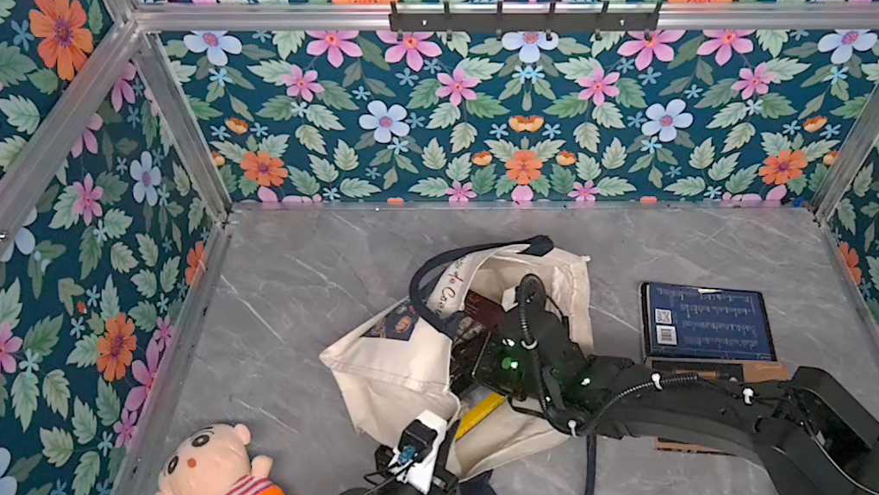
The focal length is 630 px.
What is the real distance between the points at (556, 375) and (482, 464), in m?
0.204
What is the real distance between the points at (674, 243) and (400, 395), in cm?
61.1
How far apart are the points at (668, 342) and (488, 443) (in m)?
0.337
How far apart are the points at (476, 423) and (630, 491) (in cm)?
23.5
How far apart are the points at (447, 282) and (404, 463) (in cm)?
23.2
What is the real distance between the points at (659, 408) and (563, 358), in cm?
13.4
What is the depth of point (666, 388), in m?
0.609
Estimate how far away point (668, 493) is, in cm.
88.1
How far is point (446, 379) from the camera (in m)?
0.723
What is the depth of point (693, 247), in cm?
116.8
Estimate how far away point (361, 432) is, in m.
0.925
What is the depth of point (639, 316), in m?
1.058
